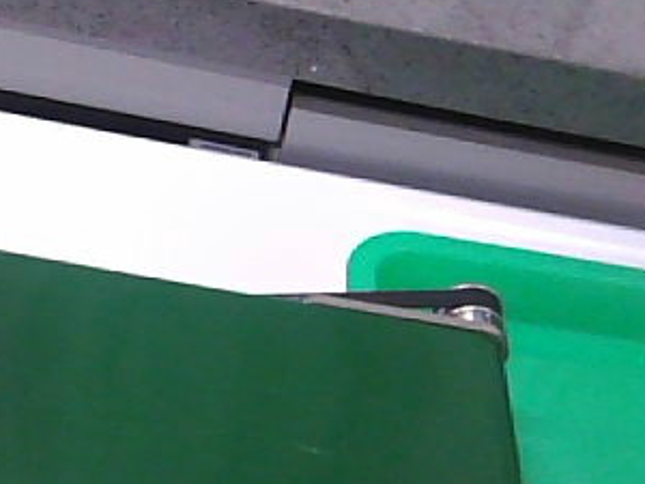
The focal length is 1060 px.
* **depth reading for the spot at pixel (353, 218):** 55.1 centimetres
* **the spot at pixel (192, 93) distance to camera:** 55.5 centimetres
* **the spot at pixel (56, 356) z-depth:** 34.6 centimetres
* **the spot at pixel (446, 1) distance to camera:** 54.8 centimetres
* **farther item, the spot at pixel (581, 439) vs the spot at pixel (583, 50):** the spot at pixel (583, 50)
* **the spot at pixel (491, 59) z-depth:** 52.5 centimetres
